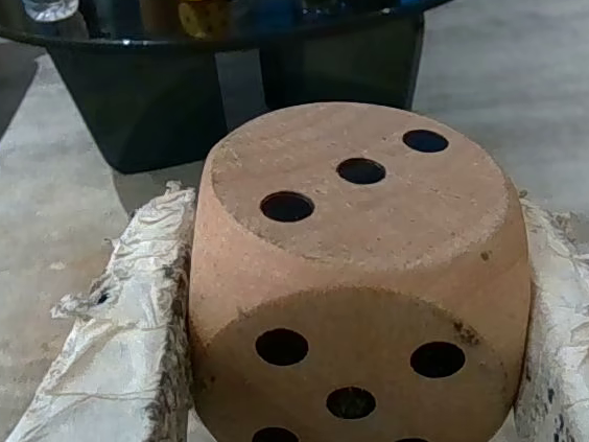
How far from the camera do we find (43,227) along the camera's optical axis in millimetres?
1240

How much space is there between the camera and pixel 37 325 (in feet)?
3.427

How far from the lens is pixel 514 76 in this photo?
1530 mm

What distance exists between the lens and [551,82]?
1.501m

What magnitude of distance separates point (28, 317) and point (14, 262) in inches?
5.84

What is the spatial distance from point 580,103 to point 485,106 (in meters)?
0.194

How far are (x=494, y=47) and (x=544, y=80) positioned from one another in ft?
0.627

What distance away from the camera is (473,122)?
1395mm

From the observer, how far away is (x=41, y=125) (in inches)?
60.45

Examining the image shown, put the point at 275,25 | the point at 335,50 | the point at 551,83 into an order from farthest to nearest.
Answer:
the point at 551,83 → the point at 335,50 → the point at 275,25

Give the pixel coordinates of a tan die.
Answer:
[347, 292]

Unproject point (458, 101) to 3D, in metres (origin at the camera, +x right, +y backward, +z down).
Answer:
(0.352, -1.470, -0.254)

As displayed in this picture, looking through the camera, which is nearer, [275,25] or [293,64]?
[275,25]

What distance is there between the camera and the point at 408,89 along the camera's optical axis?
107.4 centimetres

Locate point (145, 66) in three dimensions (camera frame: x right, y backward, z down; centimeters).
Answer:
(-26.0, -118.4, -26.7)

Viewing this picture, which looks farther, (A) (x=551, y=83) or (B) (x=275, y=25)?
(A) (x=551, y=83)

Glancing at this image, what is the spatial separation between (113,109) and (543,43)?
3.404ft

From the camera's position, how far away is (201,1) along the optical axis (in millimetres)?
872
